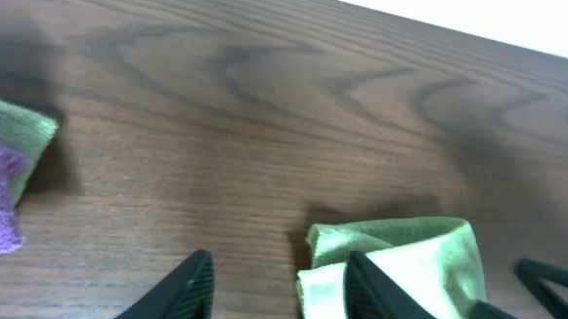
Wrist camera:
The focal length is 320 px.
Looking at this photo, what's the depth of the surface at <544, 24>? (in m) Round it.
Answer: Roughly 0.40 m from the viewpoint.
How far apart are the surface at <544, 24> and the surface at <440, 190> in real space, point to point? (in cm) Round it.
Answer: 28 cm or so.
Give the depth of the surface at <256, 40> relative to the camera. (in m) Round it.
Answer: Around 0.28 m.
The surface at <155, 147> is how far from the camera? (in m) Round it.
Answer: Somewhere near 0.23 m.
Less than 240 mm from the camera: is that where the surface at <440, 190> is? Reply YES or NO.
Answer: NO
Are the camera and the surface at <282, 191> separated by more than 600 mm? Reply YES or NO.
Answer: NO
